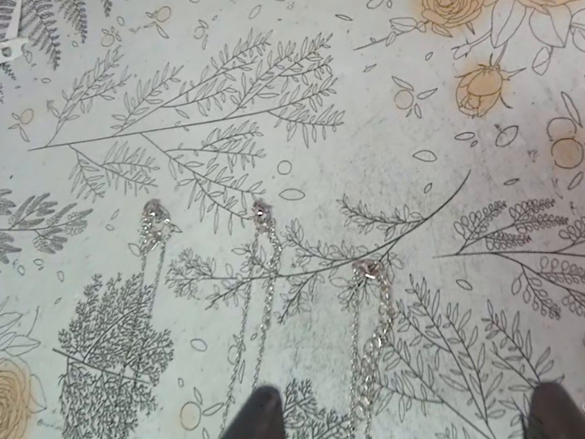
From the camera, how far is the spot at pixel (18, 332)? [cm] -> 26.9 cm
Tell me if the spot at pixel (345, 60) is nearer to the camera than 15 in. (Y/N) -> Y
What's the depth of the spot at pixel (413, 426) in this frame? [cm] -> 18.0 cm
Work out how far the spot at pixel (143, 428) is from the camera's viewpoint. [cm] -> 23.0 cm
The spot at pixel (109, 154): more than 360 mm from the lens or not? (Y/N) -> N
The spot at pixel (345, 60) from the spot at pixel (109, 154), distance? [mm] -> 115 mm
